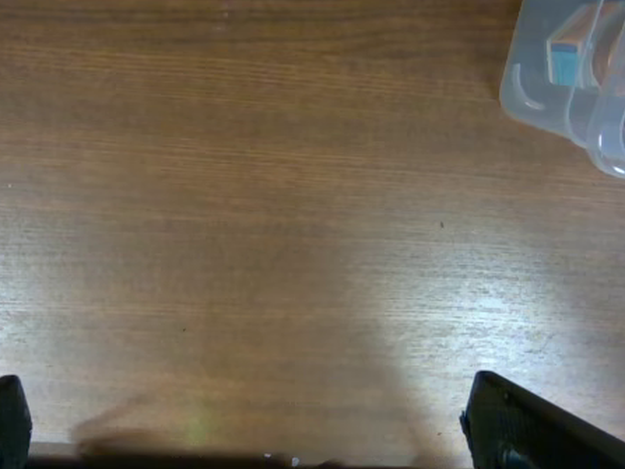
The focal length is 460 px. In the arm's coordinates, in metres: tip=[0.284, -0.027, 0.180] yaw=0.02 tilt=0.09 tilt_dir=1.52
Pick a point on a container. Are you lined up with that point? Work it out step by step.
Container: pixel (600, 83)
Going straight down, the gripper lands at: (249, 179)
Offset right in the picture ~ 0.127 m
Offset up in the picture ~ 0.060 m
Picture right, in the arm's axes = (cos(yaw), sin(yaw)) = (cos(0.02), sin(0.02)) = (1.000, 0.020)
Picture up, in the arm's axes = (-sin(yaw), cos(yaw)) = (-0.020, 1.000)
Move = offset right * picture right + offset up * picture up = 0.127 * (1.000, 0.020) + 0.060 * (-0.020, 1.000) = (0.126, 0.063) m
Goal = tip + move = (0.284, -0.027) + (0.126, 0.063) = (0.410, 0.036) m
Distance to move = sqrt(0.126**2 + 0.063**2) = 0.141 m
Lined up (within 0.02 m)? 0.141 >= 0.02, so no
